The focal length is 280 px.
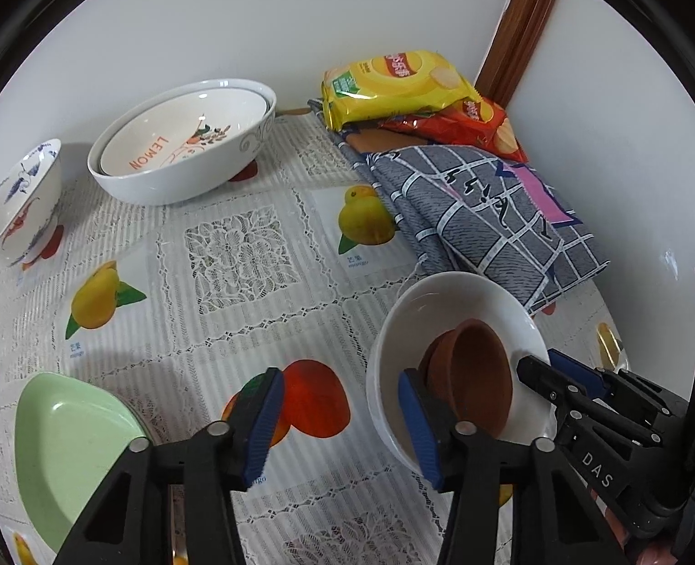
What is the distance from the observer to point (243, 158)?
205 millimetres

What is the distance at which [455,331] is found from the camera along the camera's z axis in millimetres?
136

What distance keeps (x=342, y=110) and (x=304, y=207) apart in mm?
134

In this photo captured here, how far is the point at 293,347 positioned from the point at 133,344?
12.0 cm

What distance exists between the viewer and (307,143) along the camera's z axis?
292 mm

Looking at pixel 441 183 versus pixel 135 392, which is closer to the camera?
pixel 135 392

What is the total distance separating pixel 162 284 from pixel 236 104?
215mm

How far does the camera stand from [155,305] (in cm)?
17.2

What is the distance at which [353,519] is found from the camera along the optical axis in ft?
0.419

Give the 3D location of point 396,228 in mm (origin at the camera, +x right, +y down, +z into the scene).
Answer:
(44, -49, 247)

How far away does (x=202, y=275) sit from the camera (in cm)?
19.0

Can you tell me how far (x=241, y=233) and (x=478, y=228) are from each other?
17.9 centimetres

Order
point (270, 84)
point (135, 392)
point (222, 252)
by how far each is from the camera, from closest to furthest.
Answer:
point (135, 392), point (222, 252), point (270, 84)

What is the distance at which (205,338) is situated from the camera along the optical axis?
16.9cm

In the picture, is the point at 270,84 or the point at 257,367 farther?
the point at 270,84

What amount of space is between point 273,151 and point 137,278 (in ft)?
0.629

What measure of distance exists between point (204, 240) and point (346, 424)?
0.173 metres

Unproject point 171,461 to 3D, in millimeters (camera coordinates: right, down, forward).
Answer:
(-52, 52, 58)

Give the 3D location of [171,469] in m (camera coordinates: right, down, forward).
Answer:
(-0.051, 0.053, 0.056)

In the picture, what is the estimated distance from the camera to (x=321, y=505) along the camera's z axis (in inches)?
5.12

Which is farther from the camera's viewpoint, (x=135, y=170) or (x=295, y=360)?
(x=135, y=170)

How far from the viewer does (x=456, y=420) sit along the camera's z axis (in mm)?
78

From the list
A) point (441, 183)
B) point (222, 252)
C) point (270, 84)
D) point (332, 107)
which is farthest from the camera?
point (270, 84)
